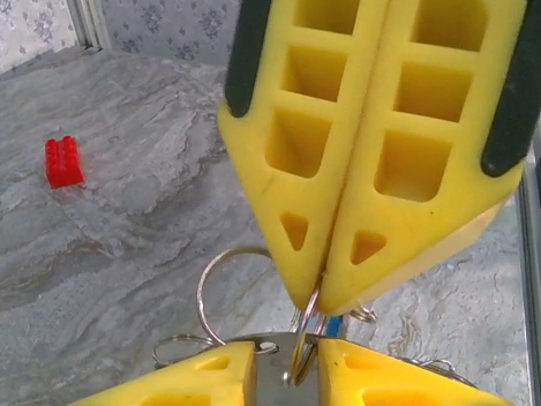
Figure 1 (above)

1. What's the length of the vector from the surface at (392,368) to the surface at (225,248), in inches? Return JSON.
{"result_in": 12.5}
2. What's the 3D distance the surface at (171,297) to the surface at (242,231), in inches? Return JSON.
{"result_in": 3.5}
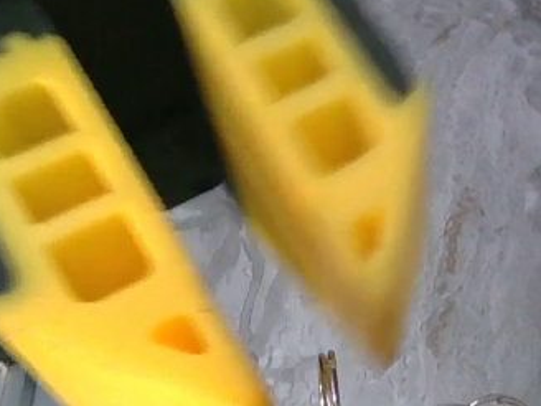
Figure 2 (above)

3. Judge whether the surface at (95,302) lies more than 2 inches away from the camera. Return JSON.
{"result": true}
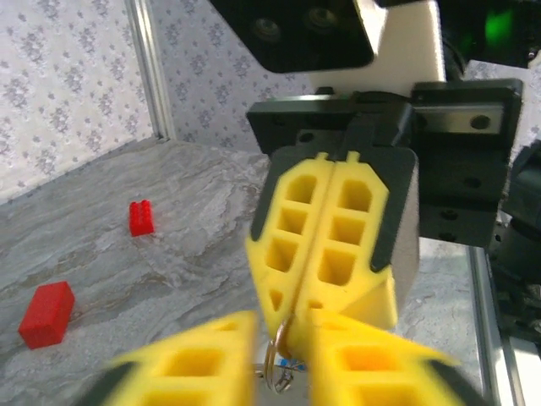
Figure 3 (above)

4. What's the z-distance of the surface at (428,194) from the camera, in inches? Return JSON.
{"result_in": 5.3}
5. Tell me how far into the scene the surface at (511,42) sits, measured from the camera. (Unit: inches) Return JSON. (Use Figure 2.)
{"result_in": 20.1}
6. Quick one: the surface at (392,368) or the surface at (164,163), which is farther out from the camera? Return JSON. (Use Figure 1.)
{"result": "surface at (164,163)"}
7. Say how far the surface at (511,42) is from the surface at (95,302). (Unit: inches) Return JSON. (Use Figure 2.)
{"result_in": 19.7}
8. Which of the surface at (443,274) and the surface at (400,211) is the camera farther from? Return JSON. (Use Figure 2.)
{"result": "surface at (443,274)"}
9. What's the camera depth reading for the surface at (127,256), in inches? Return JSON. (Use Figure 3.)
{"result_in": 17.4}
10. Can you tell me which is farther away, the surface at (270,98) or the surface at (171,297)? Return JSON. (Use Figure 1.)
{"result": "surface at (171,297)"}
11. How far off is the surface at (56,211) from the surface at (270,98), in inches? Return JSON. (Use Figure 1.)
{"result_in": 16.2}
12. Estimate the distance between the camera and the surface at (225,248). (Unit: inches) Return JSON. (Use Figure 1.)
{"result_in": 15.3}
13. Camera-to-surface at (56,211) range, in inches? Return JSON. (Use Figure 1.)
{"result_in": 17.0}
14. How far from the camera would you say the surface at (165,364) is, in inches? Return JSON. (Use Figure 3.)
{"result_in": 2.5}
